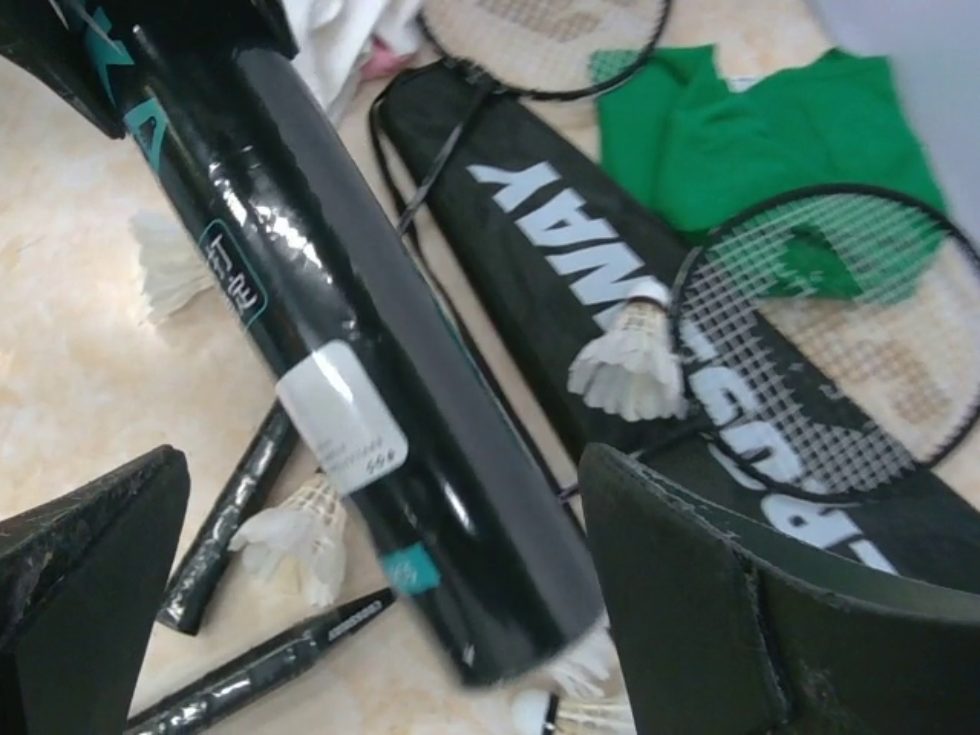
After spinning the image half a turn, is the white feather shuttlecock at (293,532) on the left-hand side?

no

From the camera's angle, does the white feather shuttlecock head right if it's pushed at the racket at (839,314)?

yes

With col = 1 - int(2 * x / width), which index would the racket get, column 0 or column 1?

column 0

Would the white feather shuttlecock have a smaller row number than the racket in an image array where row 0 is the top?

no

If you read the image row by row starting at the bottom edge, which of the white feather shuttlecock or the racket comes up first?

the white feather shuttlecock

